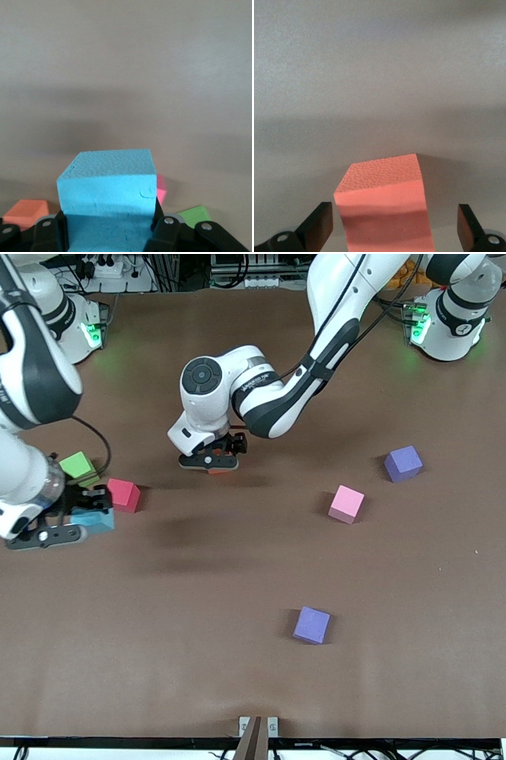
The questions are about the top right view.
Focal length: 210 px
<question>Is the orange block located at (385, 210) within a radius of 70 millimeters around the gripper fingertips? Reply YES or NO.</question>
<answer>YES</answer>
